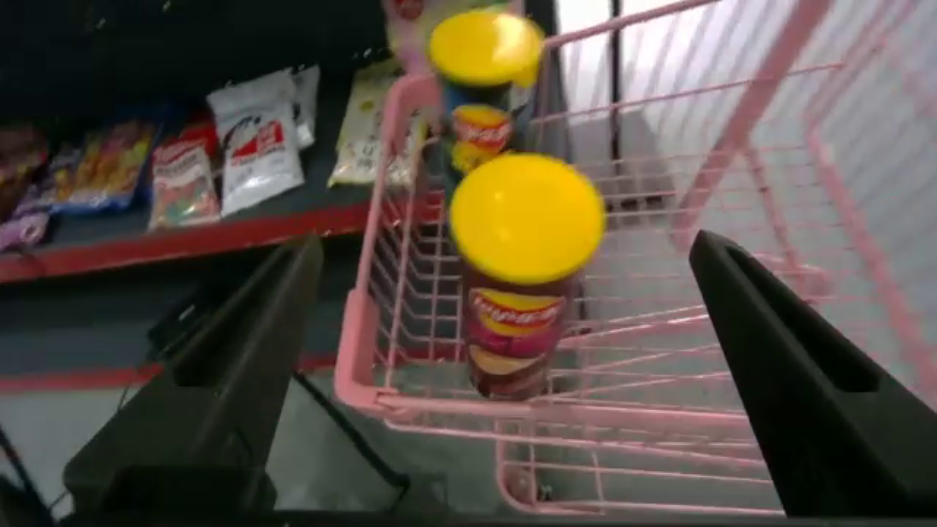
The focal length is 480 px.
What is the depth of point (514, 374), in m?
0.31
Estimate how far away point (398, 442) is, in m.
0.98
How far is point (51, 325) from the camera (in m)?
1.23
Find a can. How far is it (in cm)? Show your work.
Pixel: (486, 41)
Edges: (443, 99), (532, 86)
Apparent size = √((532 - 443)² + (99 - 86)²) = 90 px
Actual size ≈ 5.7 cm
Depth = focal length × actual size / apparent size = 480 × 5.7 / 90 = 30.4 cm
